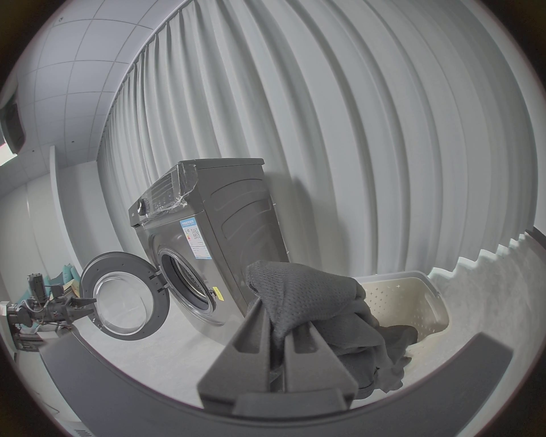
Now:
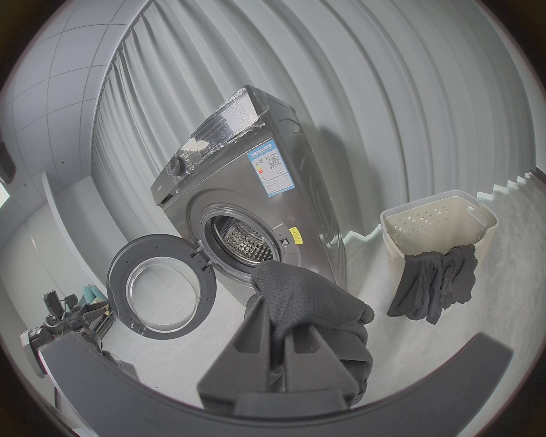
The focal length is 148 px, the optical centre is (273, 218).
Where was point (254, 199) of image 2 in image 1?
[188, 255]
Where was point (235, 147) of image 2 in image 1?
[173, 212]
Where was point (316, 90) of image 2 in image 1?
[294, 141]
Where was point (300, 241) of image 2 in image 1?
[221, 298]
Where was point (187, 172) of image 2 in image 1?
[146, 216]
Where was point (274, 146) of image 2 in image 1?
[195, 223]
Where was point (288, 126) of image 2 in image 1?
[232, 191]
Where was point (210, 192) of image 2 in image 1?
[163, 236]
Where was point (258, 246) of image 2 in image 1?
hidden
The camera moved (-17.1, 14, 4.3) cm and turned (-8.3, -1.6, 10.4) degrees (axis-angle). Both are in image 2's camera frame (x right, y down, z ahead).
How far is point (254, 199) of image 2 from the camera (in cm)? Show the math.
In image 1: (188, 255)
Lens distortion: too large to triangulate
Depth by eye ≈ 36.5 cm
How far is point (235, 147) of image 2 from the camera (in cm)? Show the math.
In image 1: (173, 212)
Lens distortion: too large to triangulate
Depth by eye ≈ 30.3 cm
